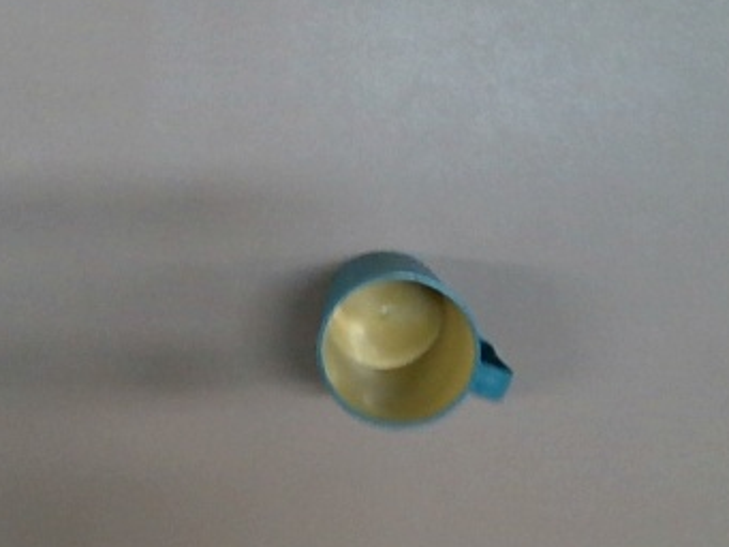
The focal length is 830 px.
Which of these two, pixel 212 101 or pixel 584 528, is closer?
pixel 212 101

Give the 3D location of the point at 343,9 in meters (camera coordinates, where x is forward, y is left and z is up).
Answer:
(0.483, 0.013, 0.151)

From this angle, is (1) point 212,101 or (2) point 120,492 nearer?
(1) point 212,101

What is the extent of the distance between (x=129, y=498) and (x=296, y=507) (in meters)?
0.11

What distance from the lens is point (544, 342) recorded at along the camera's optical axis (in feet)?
1.72

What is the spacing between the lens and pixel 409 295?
50.7 cm

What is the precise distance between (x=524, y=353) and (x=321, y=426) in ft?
0.44

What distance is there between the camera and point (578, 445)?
21.11 inches

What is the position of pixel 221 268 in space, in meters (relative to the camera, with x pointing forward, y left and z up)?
(0.505, 0.089, 0.003)

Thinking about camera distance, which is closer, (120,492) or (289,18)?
(289,18)

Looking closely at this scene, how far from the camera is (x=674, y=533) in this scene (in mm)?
550

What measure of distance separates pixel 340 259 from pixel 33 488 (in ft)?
0.83

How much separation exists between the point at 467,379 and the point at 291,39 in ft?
0.72

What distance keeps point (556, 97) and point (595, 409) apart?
0.637 ft

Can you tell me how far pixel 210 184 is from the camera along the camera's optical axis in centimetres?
49.6

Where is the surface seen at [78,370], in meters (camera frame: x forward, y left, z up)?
(0.511, 0.183, -0.062)

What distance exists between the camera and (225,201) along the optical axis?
0.50m

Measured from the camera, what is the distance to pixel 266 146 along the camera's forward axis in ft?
1.62

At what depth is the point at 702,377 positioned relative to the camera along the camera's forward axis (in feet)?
1.75

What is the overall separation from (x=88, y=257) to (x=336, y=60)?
191mm

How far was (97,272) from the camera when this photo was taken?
50.1 centimetres
